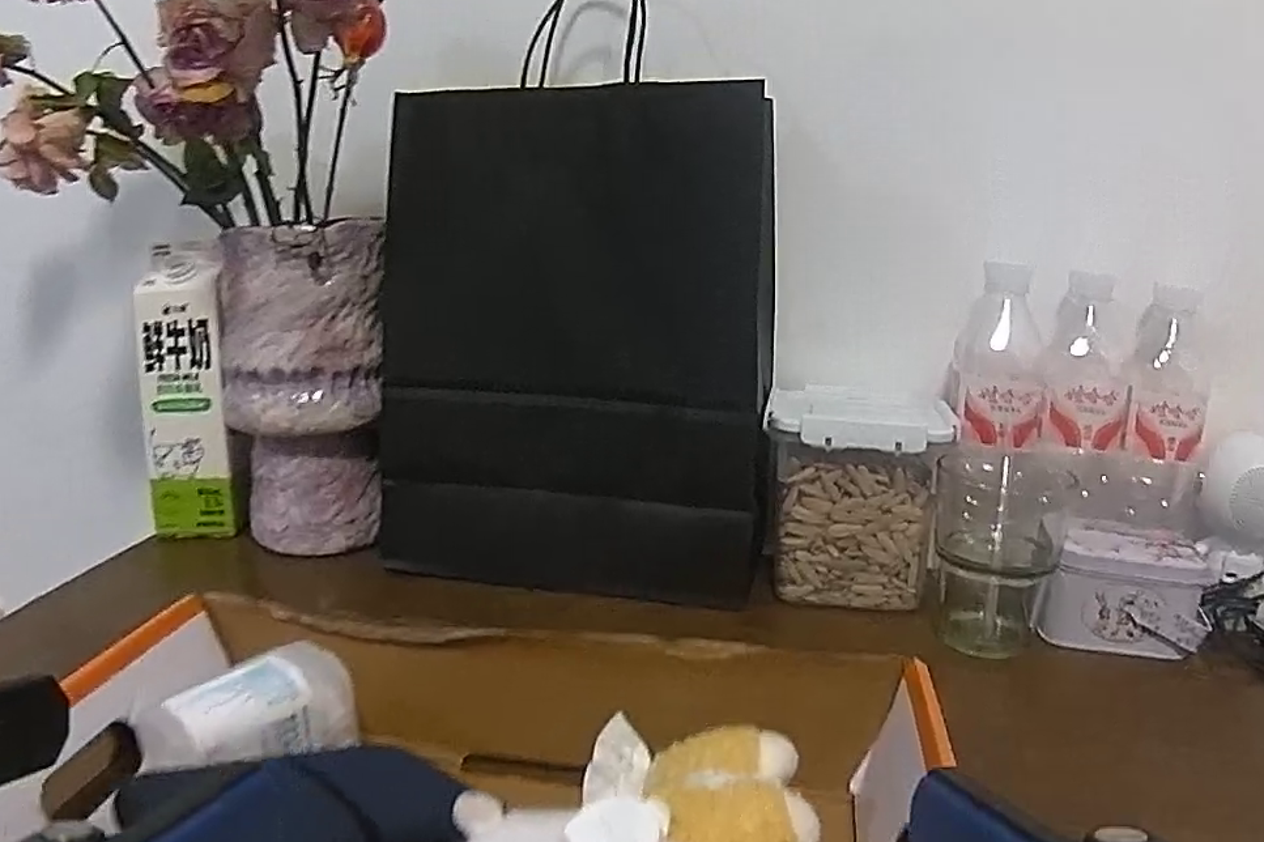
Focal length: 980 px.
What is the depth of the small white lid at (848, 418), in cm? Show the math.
Actual size ≈ 11.9 cm
Opposite edges: (768, 414), (955, 424)
Size in the image = √((955 - 768)² + (424 - 414)²) = 187 px
Depth = focal length · actual size / size in the image = 980 · 11.9 / 187 = 62.4 cm
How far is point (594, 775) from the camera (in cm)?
37.3
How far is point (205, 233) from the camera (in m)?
0.763
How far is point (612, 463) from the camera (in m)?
0.615
